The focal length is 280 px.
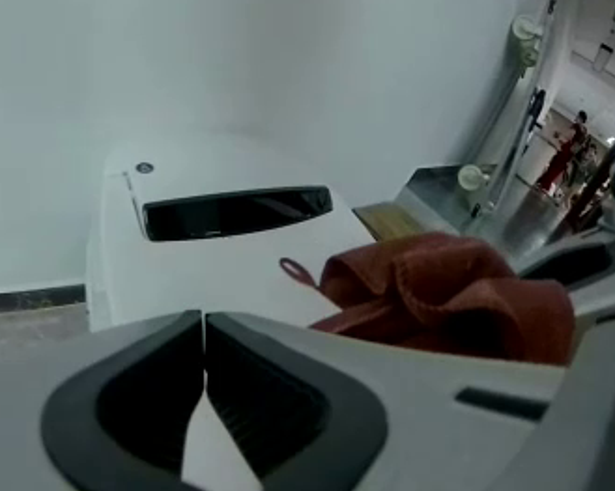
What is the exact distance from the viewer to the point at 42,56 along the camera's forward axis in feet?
0.630

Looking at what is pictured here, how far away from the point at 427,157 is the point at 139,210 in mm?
1341

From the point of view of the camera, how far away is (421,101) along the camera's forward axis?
0.931 meters

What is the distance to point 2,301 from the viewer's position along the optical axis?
16.00 inches

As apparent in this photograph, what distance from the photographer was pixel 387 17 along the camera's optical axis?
1.819ft

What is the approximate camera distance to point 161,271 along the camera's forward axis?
0.241 meters

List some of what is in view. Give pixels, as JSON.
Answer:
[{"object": "cloth", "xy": [447, 292]}]

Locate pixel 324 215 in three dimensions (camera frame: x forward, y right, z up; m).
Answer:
(0.437, 0.026, 0.044)

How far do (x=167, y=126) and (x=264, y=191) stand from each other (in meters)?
0.220

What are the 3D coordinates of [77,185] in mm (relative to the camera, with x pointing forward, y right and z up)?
(358, -379, 87)

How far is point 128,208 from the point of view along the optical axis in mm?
248

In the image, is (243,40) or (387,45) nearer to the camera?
(243,40)

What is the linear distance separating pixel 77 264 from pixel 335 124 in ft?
2.328

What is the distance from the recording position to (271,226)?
35.6 centimetres

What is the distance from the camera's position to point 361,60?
1.961 ft

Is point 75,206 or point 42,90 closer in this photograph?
point 42,90

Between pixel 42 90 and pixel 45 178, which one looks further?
pixel 45 178

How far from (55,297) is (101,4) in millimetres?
647
